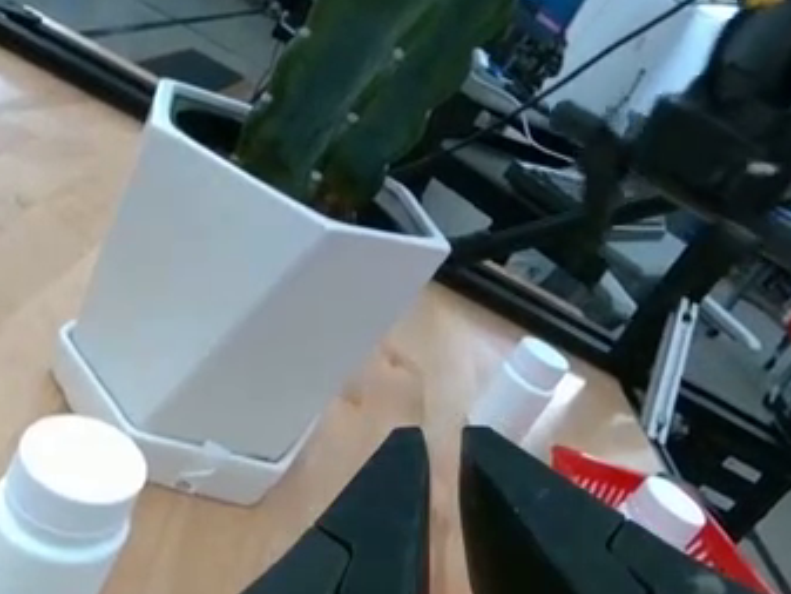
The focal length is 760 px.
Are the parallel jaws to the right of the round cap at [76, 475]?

yes

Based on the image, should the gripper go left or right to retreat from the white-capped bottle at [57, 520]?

right

